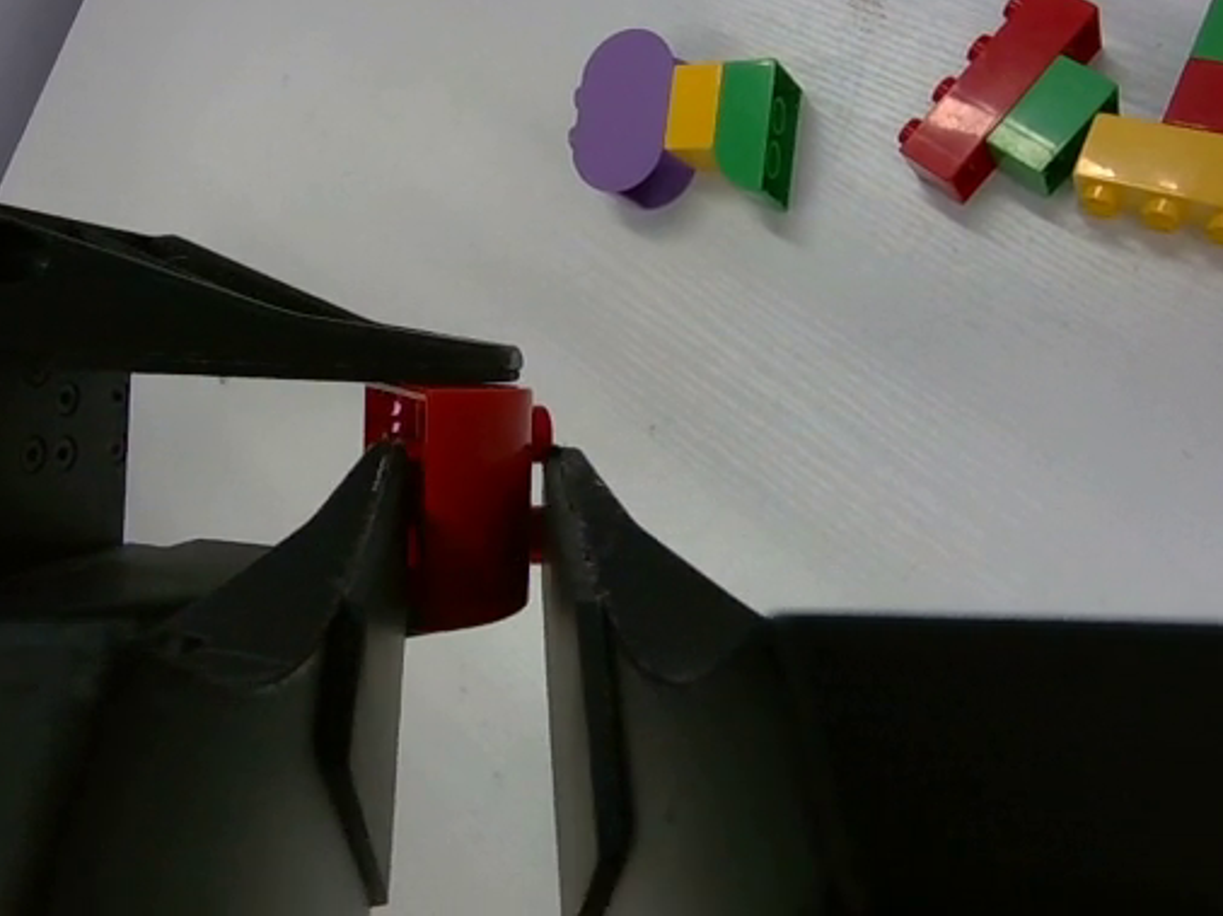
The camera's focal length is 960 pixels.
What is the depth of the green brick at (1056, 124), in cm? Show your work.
True size ~ 2.1 cm
Edges: (1021, 99), (1081, 143)
Apparent size = sqrt((1081 - 1021)**2 + (143 - 99)**2) = 74 px
Distance = focal length * true size / apparent size = 960 * 2.1 / 74 = 27.2 cm
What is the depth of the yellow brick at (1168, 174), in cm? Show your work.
True size ~ 2.9 cm
Edges: (1159, 228), (1177, 126)
Apparent size = sqrt((1177 - 1159)**2 + (228 - 126)**2) = 104 px
Distance = focal length * true size / apparent size = 960 * 2.9 / 104 = 26.8 cm
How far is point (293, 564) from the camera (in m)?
0.095
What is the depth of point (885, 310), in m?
0.325
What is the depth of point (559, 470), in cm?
13.0
